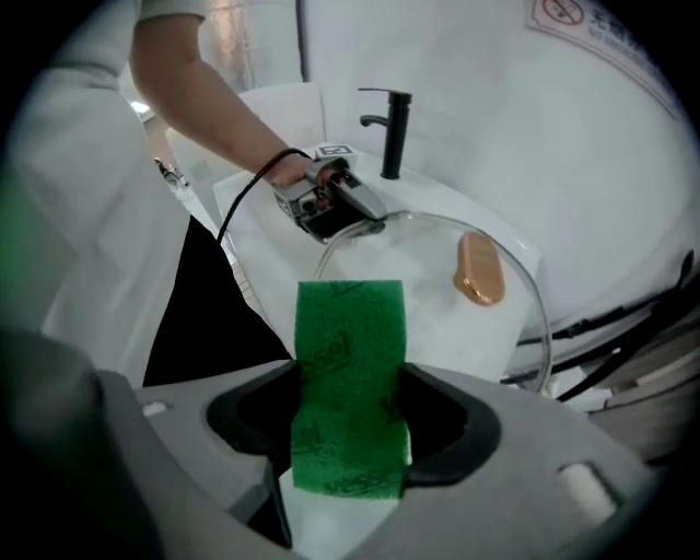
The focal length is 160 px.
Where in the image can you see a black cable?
[235, 202]

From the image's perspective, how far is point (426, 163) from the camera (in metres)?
0.328

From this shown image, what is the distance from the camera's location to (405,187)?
0.317 meters

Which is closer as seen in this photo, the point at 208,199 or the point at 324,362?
the point at 324,362

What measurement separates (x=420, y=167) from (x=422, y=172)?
0.041ft

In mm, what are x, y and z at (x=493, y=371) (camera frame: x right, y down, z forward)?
(160, 103, 135)

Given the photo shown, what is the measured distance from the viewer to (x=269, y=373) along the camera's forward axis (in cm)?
6.8

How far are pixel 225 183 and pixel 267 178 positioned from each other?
284 millimetres

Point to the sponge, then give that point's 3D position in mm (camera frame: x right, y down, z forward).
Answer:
(350, 361), at (0, 45, 85)

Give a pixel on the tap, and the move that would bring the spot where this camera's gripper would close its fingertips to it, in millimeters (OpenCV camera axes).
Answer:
(393,132), offset (91, -348, 151)

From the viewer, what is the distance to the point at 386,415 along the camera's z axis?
0.075 metres

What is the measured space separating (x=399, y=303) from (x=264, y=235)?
0.780 ft

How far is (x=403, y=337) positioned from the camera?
8.8 centimetres

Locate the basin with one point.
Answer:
(421,276)

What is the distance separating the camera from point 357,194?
0.206 metres

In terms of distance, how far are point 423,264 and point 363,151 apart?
44.8 centimetres

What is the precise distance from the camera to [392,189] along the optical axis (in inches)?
12.50

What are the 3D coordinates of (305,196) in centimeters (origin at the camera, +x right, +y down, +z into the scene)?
(-6.6, -12.2, 22.0)

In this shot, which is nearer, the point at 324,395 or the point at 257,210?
the point at 324,395

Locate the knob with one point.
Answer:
(478, 269)

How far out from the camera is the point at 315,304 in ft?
0.306

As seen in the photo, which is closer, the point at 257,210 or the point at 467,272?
the point at 467,272
